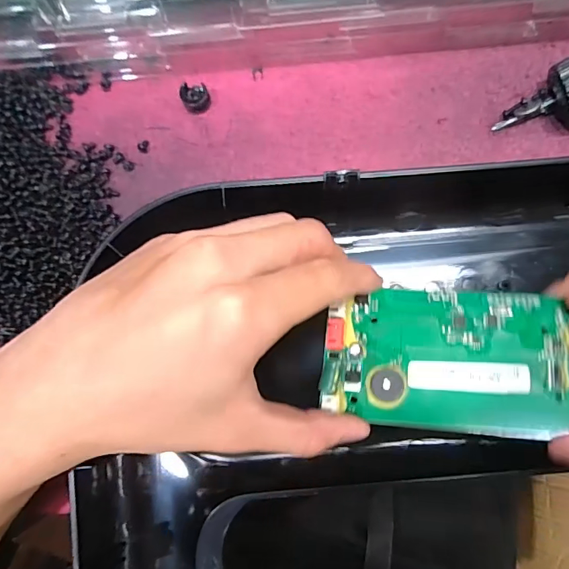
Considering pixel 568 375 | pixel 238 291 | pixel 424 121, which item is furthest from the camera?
pixel 424 121

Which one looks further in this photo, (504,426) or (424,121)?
(424,121)

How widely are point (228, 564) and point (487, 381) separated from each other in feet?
0.943

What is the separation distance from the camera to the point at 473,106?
250mm

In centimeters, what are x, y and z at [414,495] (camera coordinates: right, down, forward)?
(14.8, 24.0, 48.2)

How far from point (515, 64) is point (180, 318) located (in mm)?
234

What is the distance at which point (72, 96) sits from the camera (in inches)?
10.31

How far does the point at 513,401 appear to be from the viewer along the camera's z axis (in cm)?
17.5

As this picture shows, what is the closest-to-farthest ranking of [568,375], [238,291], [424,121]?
[238,291] → [568,375] → [424,121]

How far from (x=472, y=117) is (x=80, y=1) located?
204 mm

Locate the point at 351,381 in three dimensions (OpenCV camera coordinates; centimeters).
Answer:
(2.9, 4.2, 19.1)

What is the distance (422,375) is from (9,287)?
0.207 metres

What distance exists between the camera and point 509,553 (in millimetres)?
421

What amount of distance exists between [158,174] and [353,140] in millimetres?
106

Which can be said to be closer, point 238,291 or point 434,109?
point 238,291

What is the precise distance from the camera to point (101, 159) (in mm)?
255

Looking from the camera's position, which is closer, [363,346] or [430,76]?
[363,346]

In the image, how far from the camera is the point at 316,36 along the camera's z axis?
25.9cm

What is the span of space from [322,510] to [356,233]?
287mm

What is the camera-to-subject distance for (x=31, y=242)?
0.244 m

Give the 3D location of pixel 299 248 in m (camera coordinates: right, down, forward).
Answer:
(0.006, -0.013, 0.174)

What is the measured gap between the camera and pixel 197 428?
6.37 inches

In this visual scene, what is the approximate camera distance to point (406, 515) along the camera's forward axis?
18.88 inches
